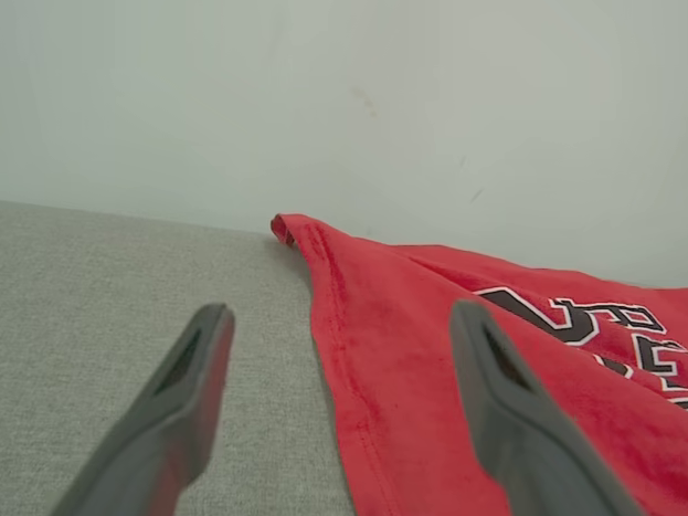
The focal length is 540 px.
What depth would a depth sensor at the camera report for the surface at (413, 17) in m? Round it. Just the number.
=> 0.56
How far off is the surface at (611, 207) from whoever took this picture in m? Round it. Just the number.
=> 0.70
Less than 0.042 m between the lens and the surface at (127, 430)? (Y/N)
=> N
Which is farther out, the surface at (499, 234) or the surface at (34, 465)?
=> surface at (499, 234)
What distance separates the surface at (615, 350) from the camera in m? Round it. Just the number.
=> 0.33
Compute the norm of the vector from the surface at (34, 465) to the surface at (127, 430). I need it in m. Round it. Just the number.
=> 0.16
